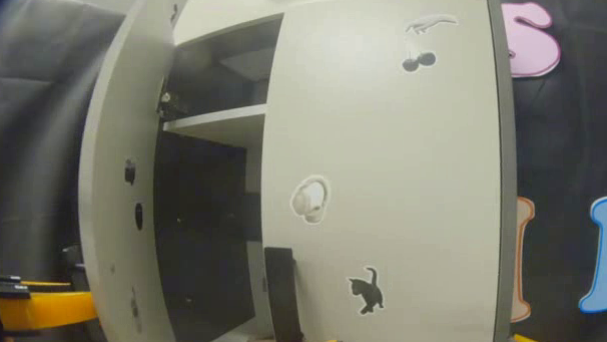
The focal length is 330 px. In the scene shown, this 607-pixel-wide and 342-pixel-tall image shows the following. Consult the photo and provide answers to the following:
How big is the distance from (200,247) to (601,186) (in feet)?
2.623

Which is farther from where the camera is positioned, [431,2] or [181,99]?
[181,99]

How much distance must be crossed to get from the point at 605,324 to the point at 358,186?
0.694 meters

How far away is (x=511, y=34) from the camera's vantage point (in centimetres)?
53.1

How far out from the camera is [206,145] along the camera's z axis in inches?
23.99

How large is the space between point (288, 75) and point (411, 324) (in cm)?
34.2

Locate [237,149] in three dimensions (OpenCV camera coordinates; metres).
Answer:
(-0.148, -0.054, 0.703)

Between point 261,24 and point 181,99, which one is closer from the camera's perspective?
point 261,24

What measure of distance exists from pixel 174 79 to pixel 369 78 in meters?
0.347

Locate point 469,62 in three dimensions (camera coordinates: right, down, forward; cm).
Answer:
(16.0, -13.5, 28.5)

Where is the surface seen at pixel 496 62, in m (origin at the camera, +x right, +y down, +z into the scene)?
(0.188, -0.138, 0.275)

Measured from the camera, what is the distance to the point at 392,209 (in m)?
0.300

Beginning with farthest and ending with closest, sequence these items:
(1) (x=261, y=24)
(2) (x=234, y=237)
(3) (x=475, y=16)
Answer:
(2) (x=234, y=237)
(1) (x=261, y=24)
(3) (x=475, y=16)

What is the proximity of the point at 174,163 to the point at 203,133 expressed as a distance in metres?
0.076

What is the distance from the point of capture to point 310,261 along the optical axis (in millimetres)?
330

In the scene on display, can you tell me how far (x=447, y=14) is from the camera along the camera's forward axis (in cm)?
30.3

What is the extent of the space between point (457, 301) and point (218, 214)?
495 millimetres

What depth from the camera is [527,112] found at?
0.509 meters

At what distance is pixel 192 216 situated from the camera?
564mm

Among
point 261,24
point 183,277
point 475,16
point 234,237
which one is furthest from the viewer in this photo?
point 234,237

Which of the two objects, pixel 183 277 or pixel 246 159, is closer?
pixel 183 277

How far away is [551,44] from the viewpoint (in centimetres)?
48.7

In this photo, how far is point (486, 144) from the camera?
269 millimetres
